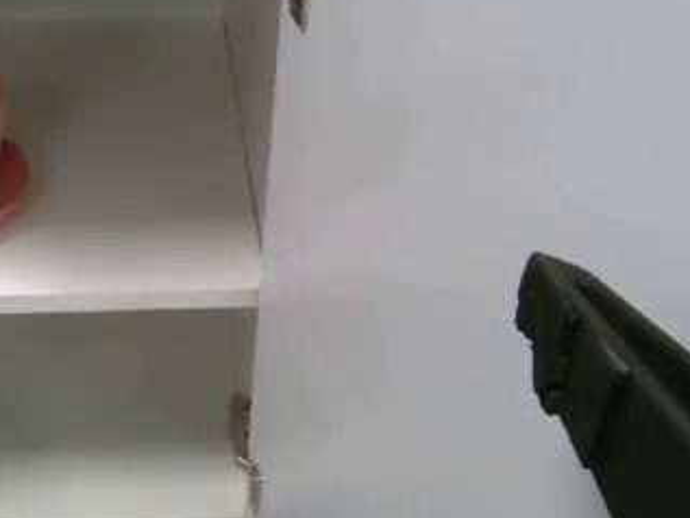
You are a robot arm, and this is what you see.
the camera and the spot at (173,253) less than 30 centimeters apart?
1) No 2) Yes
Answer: 1
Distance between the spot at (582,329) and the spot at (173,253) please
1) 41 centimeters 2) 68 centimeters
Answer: 1
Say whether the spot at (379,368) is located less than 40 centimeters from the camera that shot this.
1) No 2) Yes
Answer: 2
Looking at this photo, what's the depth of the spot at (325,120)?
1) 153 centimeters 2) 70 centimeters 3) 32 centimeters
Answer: 3
